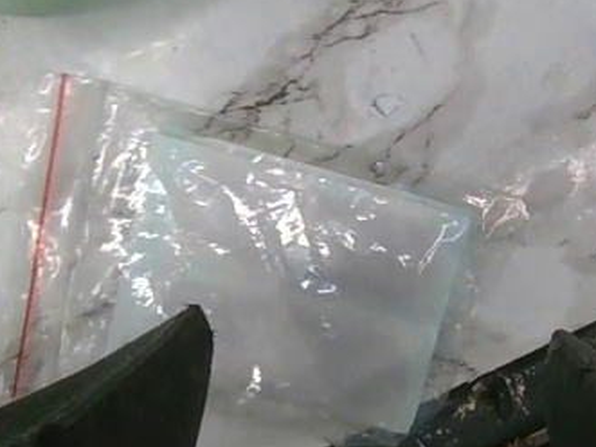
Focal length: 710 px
The spot at [85, 22] is at a depth of 19.4 cm.
The range from the camera to the spot at [191, 352] is 15.6 cm.
From the lens, the spot at [233, 296] is about 20.4 cm away.
The z-distance from the camera to the spot at [483, 159] is 19.9 cm.
The camera sees the spot at [197, 388] at a depth of 15.8 cm.
The camera's distance to the spot at [92, 298] comes out to 20.4 cm.
Looking through the camera, the spot at [168, 15] is about 19.4 cm away.
distance from the spot at [191, 352] to the spot at [483, 159] is roughly 9.9 cm
